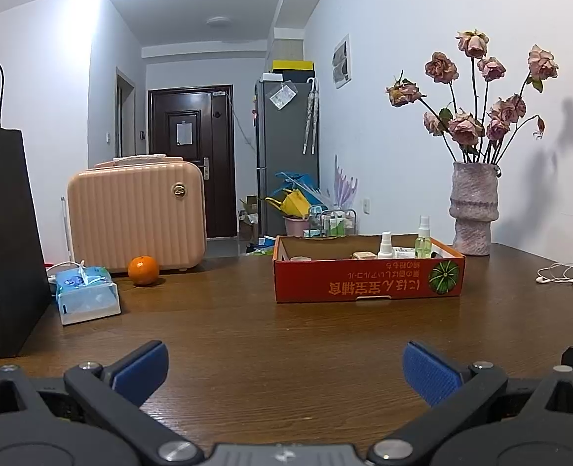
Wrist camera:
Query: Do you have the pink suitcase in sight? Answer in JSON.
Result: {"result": true}
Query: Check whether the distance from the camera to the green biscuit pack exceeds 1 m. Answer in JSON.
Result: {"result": null}
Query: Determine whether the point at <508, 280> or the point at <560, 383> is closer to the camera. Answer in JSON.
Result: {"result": "point at <560, 383>"}
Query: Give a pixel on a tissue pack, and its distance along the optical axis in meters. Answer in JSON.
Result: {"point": [87, 293], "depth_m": 0.508}
